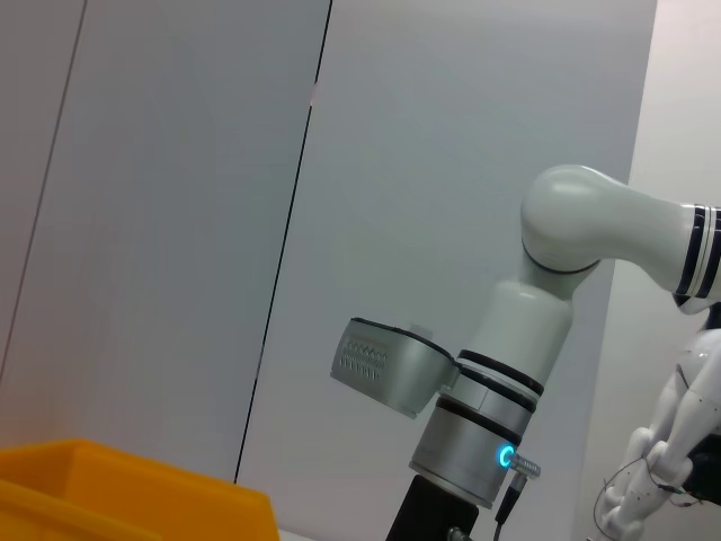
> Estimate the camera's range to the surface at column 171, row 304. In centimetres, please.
68.0cm.
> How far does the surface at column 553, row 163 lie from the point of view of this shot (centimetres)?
80.8cm.
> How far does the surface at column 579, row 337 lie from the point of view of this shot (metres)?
0.781m.
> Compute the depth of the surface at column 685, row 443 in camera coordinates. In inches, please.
70.3in.
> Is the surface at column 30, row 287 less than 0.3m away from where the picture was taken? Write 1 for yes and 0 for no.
0
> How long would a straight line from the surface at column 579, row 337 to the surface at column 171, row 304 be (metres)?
0.449m.
